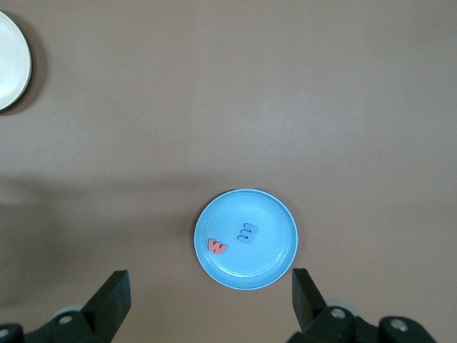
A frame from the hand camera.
to reach the blue plate at <275, 250> do the jaws go right? (yes/no)
Yes
What forward distance along the gripper's pointing direction separates the fingertips from the blue plate at <275, 250>?
The blue plate at <275, 250> lies ahead of the gripper tips, along the gripper axis, by 0.363 m.
